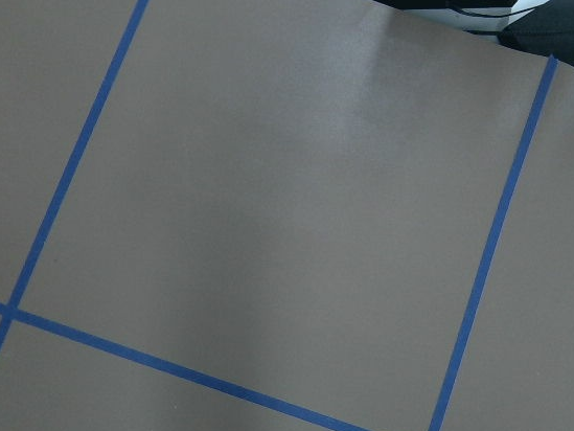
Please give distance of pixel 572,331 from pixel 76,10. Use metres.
approx 0.573m
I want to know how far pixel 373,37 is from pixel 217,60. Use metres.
Looks like 0.157m.
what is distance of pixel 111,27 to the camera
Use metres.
0.479m, roughly.
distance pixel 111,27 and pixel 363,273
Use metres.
My estimate is 0.343m.
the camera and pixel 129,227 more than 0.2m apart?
Yes.
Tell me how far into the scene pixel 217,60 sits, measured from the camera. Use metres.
Somewhere near 0.477m.
